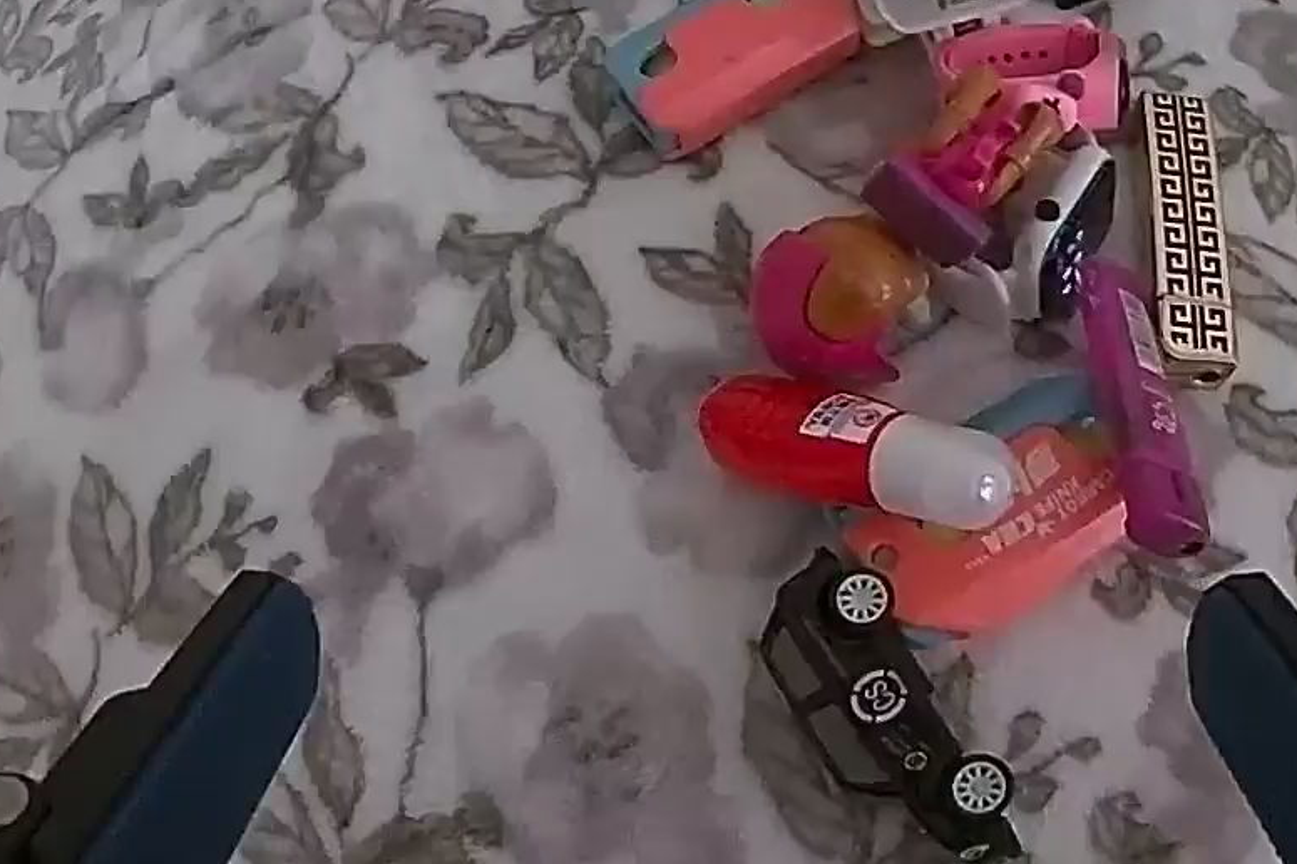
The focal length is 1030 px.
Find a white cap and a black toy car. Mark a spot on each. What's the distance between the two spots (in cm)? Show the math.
White cap: pixel (924, 469), depth ≈ 18.9 cm
Black toy car: pixel (840, 658), depth ≈ 19.0 cm
Difference across the image ≈ 4.1 cm
Depth difference = 19.0 - 18.9 = 0.1 cm
Straight-line distance = sqrt(difference across the image^2 + depth difference^2) = sqrt(4.1^2 + 0.1^2) = 4.1 cm
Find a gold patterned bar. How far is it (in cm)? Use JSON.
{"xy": [1194, 318], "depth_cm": 23.0}
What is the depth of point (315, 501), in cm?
24.7
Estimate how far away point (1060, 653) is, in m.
0.211
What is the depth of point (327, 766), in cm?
21.2
